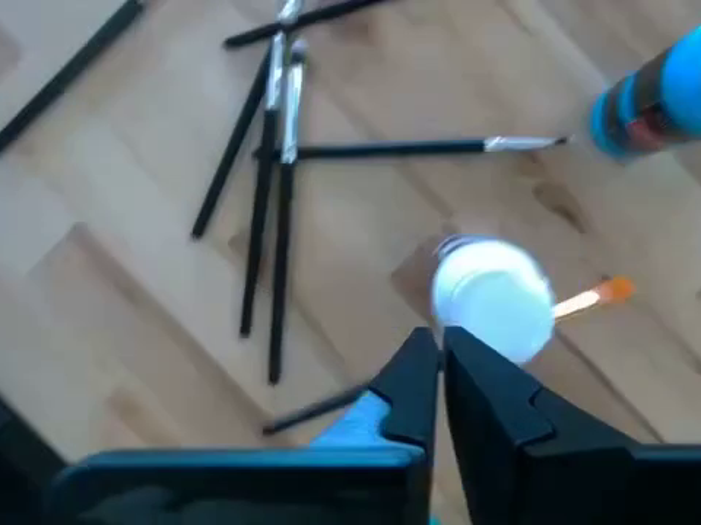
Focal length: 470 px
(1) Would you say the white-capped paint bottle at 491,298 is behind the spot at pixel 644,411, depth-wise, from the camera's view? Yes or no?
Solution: No
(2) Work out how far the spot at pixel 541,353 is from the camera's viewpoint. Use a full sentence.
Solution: The image puts the spot at pixel 541,353 at a depth of 8.4 inches.
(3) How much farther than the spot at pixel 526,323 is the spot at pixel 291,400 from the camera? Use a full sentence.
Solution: Along the optical axis, the spot at pixel 291,400 is offset behind the spot at pixel 526,323 by 4.5 inches.
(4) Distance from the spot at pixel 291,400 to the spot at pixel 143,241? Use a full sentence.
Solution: The Euclidean distance from the spot at pixel 143,241 to the spot at pixel 291,400 measures 4.1 inches.
